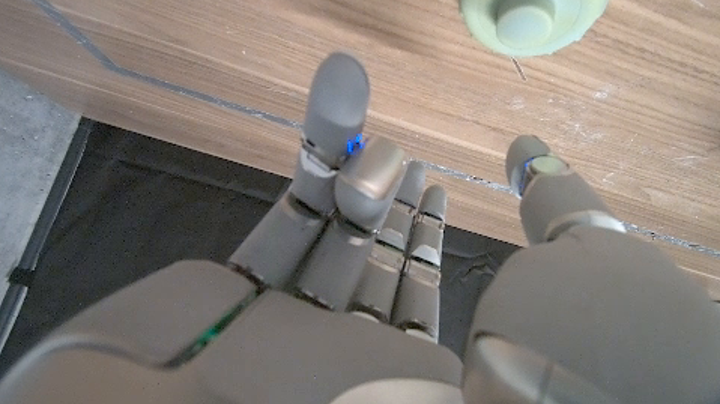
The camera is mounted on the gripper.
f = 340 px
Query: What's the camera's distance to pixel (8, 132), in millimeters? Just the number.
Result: 558
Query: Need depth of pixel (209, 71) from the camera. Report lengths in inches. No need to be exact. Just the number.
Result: 13
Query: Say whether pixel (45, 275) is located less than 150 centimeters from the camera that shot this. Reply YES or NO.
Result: YES.
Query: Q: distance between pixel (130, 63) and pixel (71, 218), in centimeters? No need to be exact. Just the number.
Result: 40
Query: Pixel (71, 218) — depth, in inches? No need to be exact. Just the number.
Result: 25
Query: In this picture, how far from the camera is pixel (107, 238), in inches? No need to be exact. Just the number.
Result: 25
